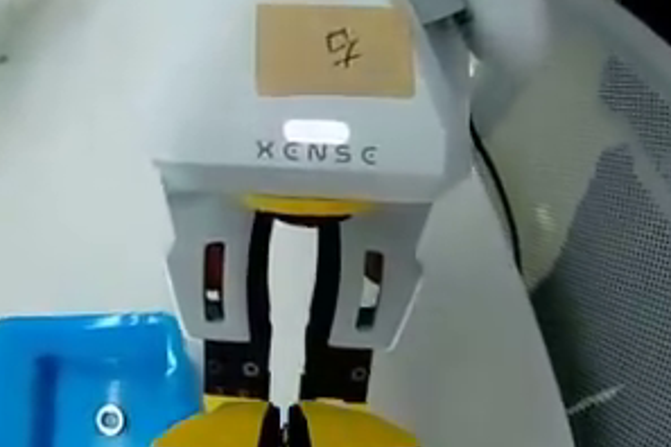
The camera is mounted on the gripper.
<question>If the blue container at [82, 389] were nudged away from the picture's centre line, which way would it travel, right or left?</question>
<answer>left</answer>
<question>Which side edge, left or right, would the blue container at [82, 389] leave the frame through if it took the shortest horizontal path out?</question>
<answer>left</answer>
